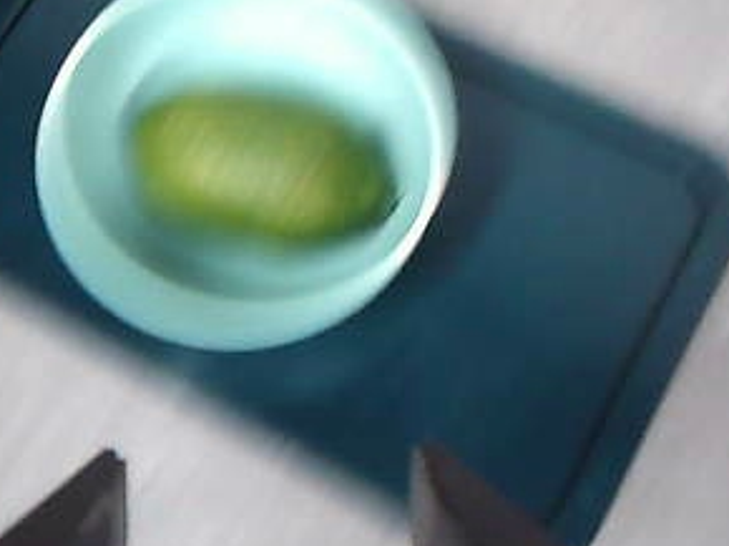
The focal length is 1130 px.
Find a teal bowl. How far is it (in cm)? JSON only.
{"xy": [280, 21], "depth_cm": 35.8}
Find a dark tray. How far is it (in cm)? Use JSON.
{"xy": [526, 340], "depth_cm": 36.6}
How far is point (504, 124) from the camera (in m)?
0.389
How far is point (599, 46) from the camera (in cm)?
39.8
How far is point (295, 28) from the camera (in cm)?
35.6
